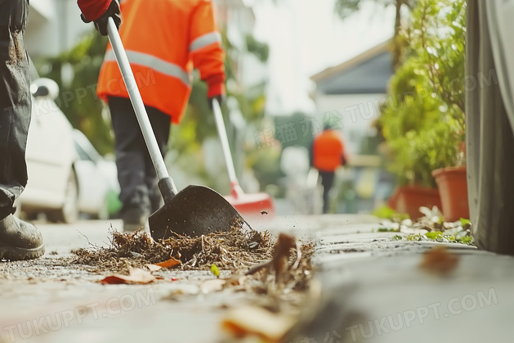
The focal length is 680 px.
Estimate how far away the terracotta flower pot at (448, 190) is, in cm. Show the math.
Edge pixels: (448, 167), (455, 220)
True size ≈ 33.8 cm
Size in pixels = √((455 - 448)² + (220 - 167)²) = 53 px
Distance = focal length × true size / size in pixels = 680 × 33.8 / 53 = 433.7 cm
